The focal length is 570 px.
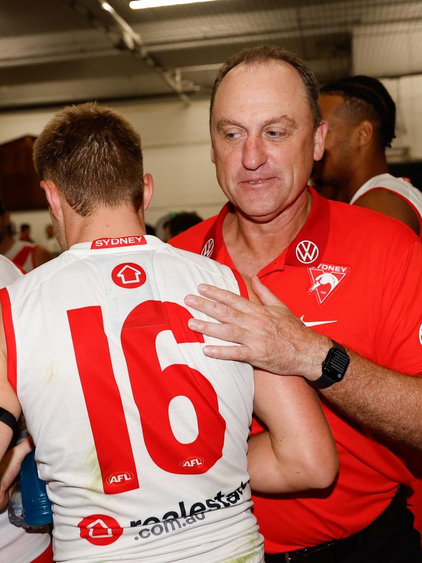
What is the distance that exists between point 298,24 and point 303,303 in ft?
28.1

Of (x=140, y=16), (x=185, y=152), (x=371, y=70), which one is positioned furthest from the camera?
(x=185, y=152)

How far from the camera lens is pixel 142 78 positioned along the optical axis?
12.7 metres

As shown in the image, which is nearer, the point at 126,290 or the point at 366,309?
the point at 126,290

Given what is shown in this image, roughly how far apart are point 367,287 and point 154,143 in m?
13.3

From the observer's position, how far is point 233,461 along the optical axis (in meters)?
1.29

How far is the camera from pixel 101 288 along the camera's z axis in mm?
1273

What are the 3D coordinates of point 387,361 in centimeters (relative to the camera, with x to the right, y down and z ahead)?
(53, 24, 171)

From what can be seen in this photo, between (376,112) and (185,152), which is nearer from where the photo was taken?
(376,112)

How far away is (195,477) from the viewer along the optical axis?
1239 millimetres

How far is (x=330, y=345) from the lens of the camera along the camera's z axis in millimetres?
1481

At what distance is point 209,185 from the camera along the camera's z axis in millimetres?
14242

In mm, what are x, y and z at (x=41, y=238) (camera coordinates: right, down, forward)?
(-4422, -1111, 14953)

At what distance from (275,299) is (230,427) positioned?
0.36 m

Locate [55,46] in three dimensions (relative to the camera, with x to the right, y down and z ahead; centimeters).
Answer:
(-276, -416, 1015)

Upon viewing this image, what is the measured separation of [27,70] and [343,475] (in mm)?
11765

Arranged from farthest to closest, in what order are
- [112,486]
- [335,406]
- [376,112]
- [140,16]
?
[140,16], [376,112], [335,406], [112,486]

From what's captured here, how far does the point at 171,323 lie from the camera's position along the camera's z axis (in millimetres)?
1270

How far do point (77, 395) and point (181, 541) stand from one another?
1.25ft

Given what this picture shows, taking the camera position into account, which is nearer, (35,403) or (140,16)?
(35,403)

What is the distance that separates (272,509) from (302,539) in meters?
0.12

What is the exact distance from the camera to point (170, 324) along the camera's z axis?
127 cm

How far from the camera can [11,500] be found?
1.63 m
